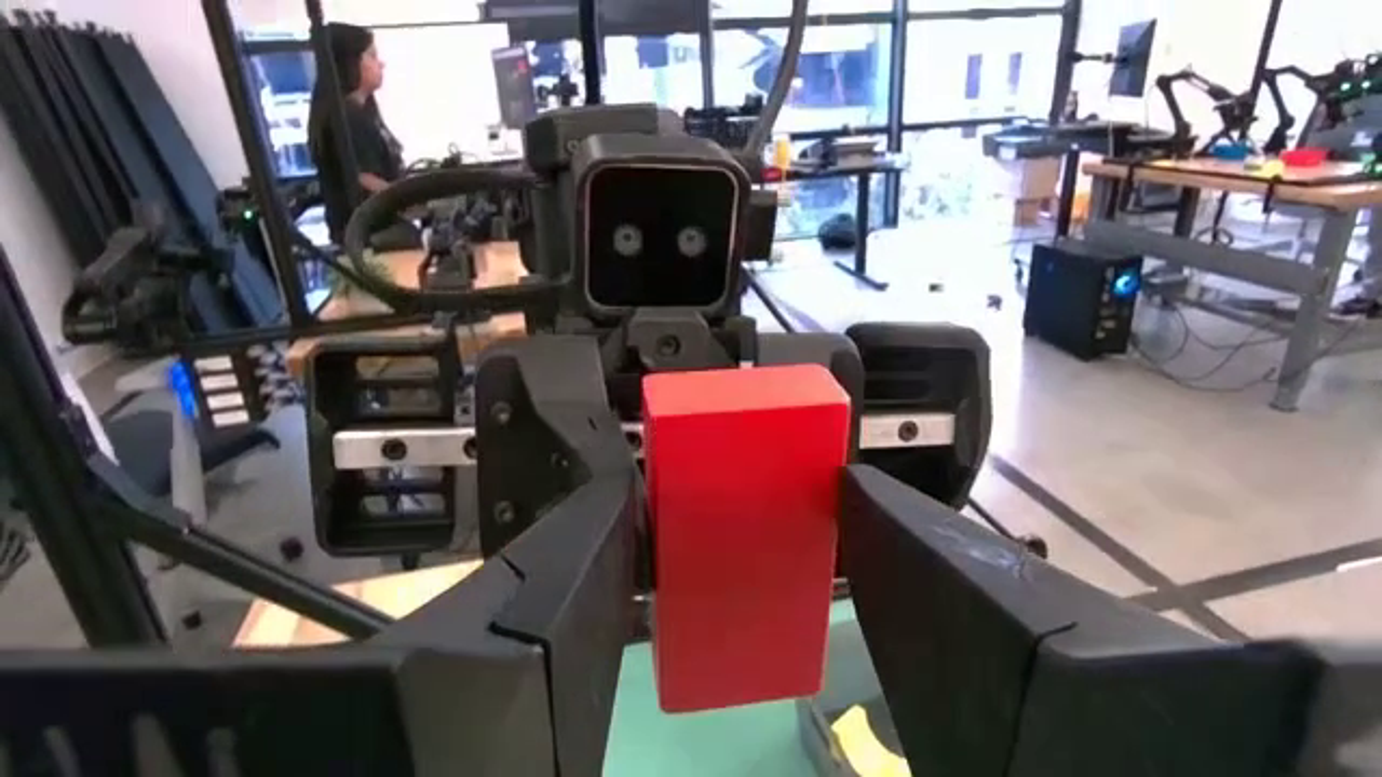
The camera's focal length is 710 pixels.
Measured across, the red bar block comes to 28 mm.
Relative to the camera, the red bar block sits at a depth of 96 mm.
